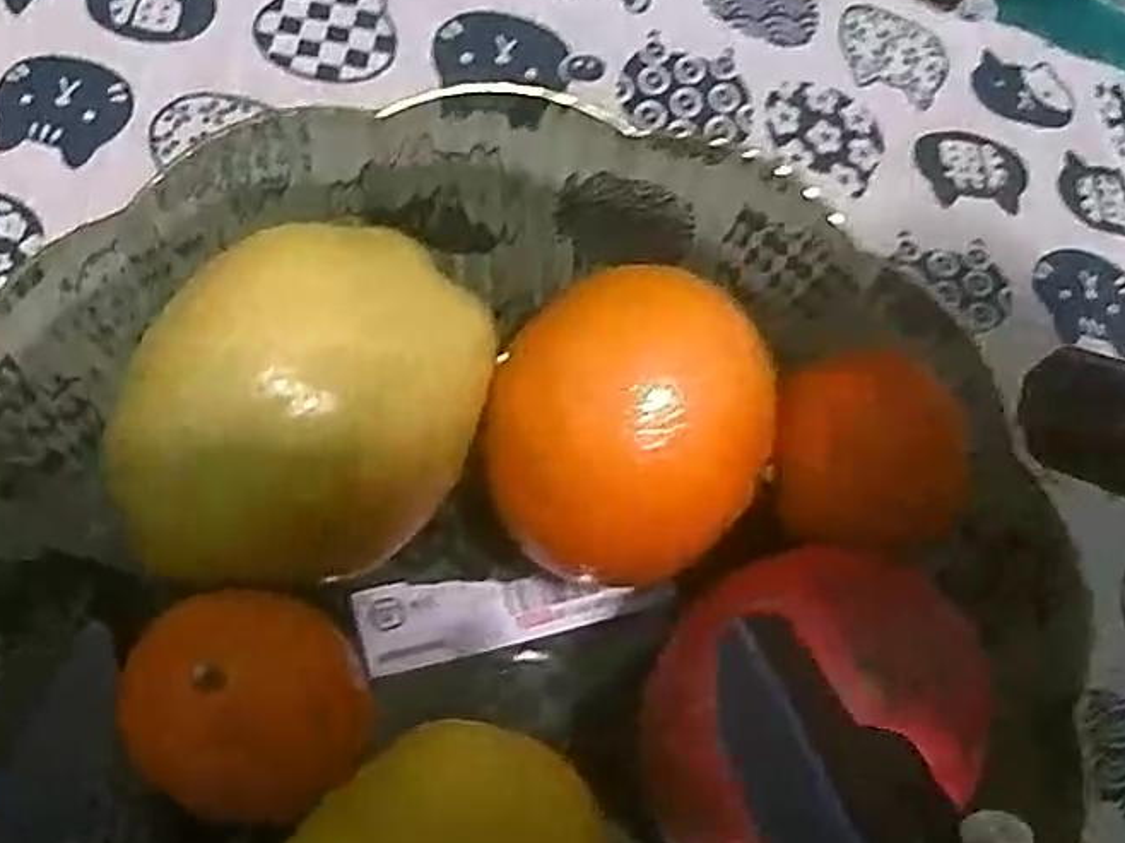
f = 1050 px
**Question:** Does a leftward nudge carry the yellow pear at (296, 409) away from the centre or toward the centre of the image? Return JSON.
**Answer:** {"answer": "away from the centre"}

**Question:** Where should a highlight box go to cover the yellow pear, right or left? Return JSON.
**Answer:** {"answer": "left"}

